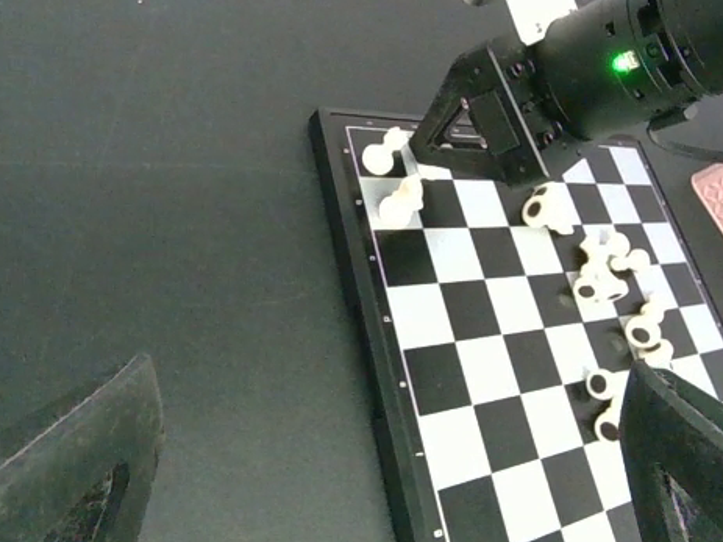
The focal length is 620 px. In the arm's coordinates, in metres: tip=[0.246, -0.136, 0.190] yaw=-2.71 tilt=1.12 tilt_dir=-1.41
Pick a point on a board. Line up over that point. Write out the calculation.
Board: pixel (483, 347)
Spot straight below the gripper: (160, 516)
Gap right in the picture ≈ 0.140 m
Gap up in the picture ≈ 0.085 m
Picture right, in the arm's axes = (cos(yaw), sin(yaw)) = (cos(-2.71), sin(-2.71)) = (-0.908, -0.418)
Picture up, in the arm's axes = (-sin(yaw), cos(yaw)) = (0.418, -0.908)
Move = gap right × picture right + gap up × picture up = 0.140 × (-0.908, -0.418) + 0.085 × (0.418, -0.908) = (-0.092, -0.136) m
Target = tip + move = (0.246, -0.136) + (-0.092, -0.136) = (0.154, -0.272) m
Length of the move = √((-0.092)² + (-0.136)²) = 0.164 m
Lined up before moving (within 0.02 m)? 0.164 ≥ 0.02, so no
